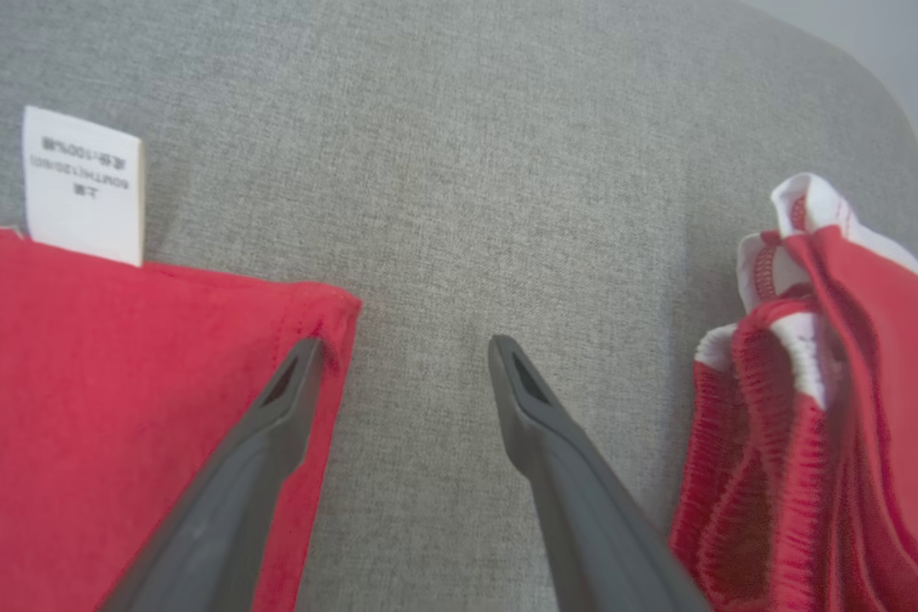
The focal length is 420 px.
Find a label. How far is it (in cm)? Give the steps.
Location: (83, 182)
Edge pixels: (24, 186), (144, 186)
Apparent span = 144 - 24 = 120 px
Real span ≈ 2.8 cm
Distance from the camera = focal length × real span / apparent span = 420 × 2.8 / 120 = 9.8 cm
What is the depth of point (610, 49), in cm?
16.9
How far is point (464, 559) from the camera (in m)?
0.12
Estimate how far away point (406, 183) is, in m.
0.14
